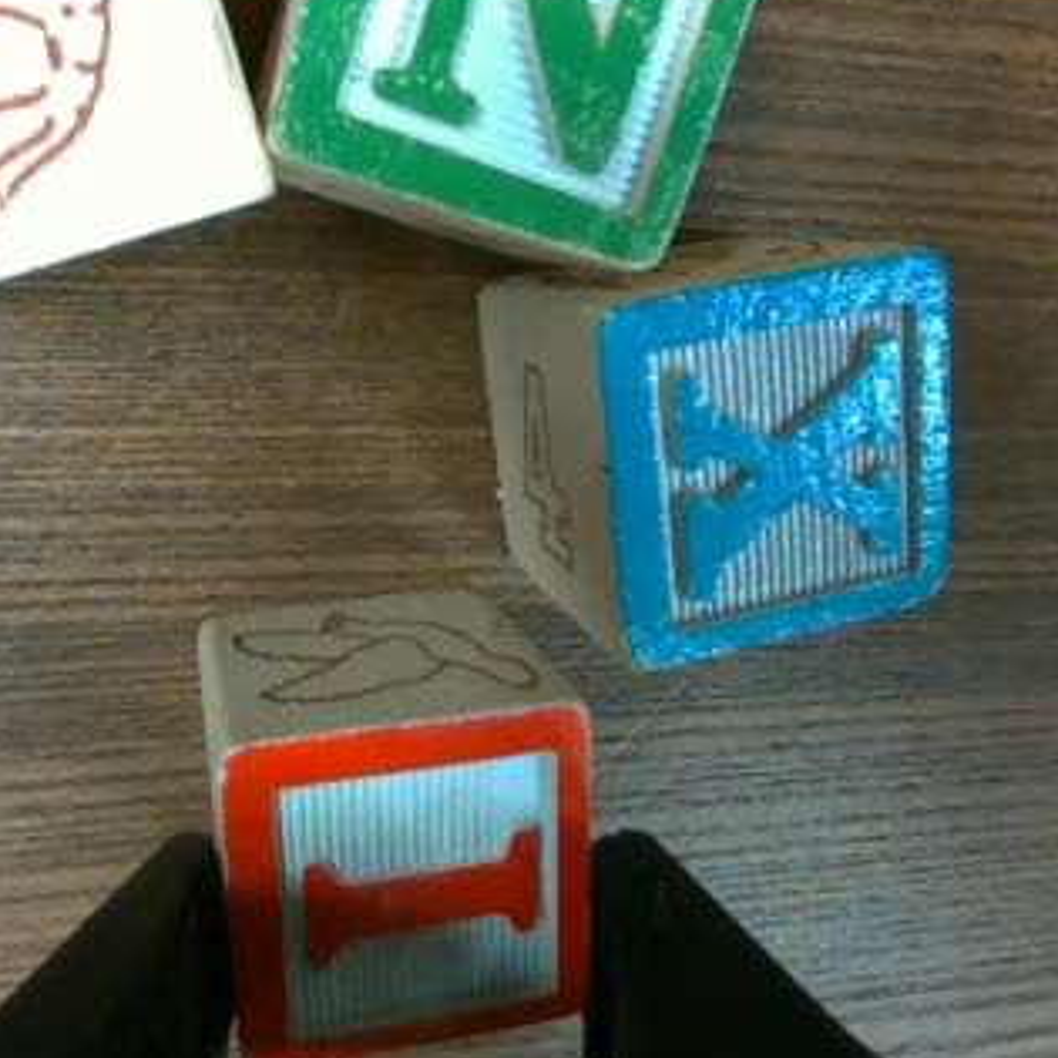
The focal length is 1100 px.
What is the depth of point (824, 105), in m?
0.111
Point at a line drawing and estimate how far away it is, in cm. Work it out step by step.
Position in the image: (367, 656)
Edges: (253, 656), (515, 656)
Span in the image = 515 − 253 = 262 px
Actual span ≈ 2.4 cm
Depth = focal length × actual span / span in the image = 1100 × 2.4 / 262 = 10.1 cm
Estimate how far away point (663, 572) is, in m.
0.085
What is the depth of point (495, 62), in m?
0.073
